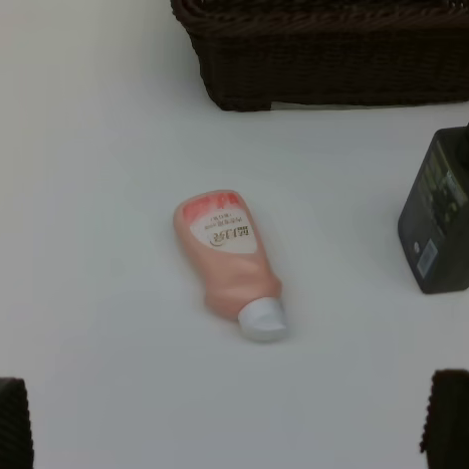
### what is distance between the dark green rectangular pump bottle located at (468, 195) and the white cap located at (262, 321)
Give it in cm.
14.0 cm

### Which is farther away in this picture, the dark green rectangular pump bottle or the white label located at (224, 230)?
The white label

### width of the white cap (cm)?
2.7 cm

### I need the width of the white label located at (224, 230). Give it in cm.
4.3 cm

